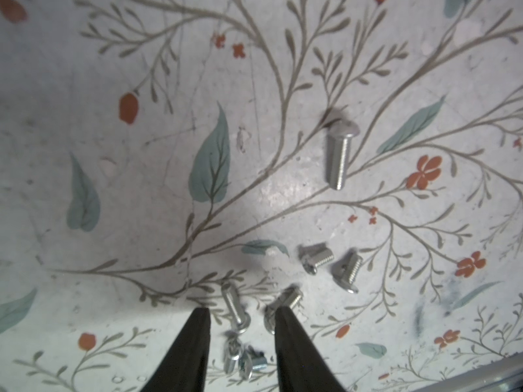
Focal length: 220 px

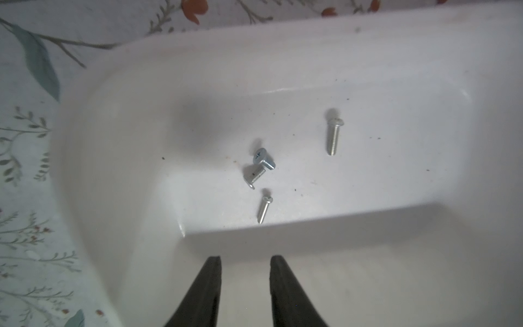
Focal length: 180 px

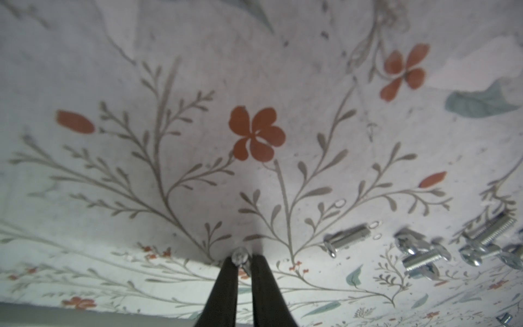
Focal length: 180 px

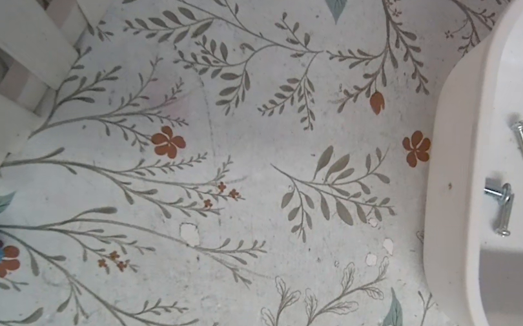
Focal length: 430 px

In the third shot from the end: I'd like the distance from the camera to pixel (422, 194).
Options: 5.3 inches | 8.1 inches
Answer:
5.3 inches
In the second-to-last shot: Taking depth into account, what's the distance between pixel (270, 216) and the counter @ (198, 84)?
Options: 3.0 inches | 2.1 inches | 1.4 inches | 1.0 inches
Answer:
2.1 inches
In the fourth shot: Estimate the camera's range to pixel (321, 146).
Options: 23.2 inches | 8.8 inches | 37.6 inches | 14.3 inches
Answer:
8.8 inches
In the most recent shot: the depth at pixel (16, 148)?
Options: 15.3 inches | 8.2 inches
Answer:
8.2 inches
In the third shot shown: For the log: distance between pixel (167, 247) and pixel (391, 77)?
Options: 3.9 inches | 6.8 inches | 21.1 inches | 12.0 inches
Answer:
3.9 inches
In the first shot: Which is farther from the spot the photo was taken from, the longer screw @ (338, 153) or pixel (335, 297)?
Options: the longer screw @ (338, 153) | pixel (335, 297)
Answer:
pixel (335, 297)
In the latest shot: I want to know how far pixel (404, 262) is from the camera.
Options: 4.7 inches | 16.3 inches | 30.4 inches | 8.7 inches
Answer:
8.7 inches
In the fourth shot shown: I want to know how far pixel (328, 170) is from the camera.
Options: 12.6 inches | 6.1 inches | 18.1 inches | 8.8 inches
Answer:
8.8 inches
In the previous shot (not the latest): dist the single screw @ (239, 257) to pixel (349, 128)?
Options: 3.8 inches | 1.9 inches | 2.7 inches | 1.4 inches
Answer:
2.7 inches
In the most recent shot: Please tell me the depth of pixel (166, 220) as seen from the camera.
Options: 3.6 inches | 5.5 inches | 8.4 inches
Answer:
8.4 inches
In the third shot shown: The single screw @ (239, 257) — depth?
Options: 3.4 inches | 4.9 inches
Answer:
3.4 inches
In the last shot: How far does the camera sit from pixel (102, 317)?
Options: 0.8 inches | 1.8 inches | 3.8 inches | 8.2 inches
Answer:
8.2 inches
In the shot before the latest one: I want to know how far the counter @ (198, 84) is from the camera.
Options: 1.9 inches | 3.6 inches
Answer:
1.9 inches
